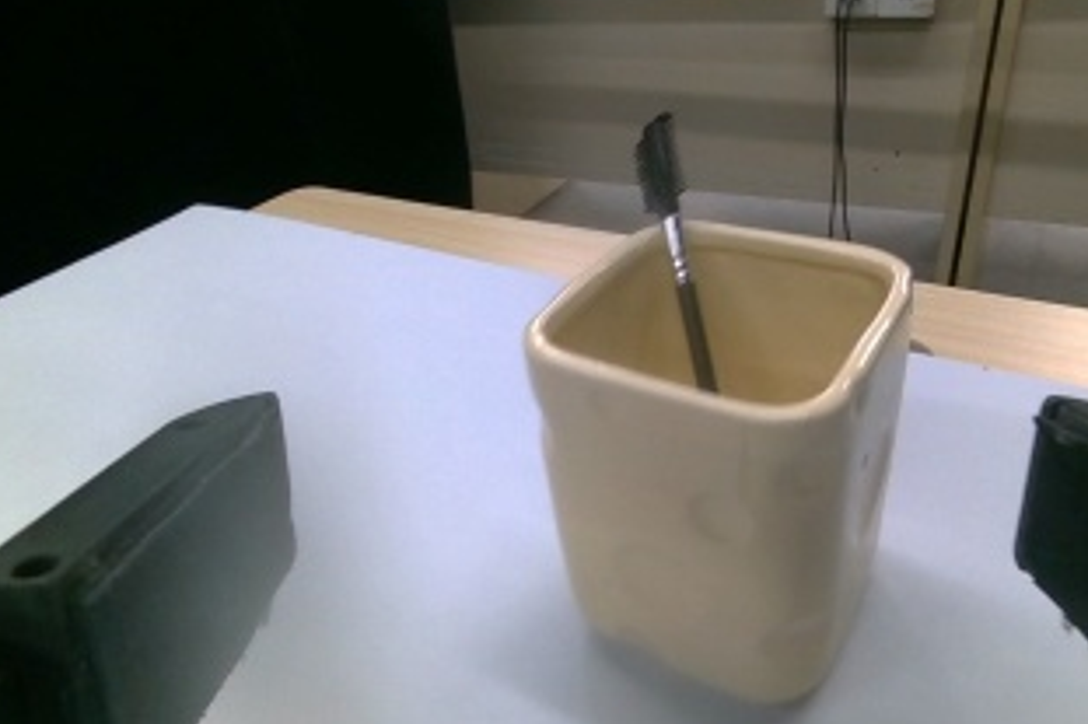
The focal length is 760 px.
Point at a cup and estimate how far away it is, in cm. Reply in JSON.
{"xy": [718, 491], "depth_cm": 16.9}
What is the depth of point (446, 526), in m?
0.29
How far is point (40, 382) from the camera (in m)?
0.41
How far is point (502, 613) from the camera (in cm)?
25.3
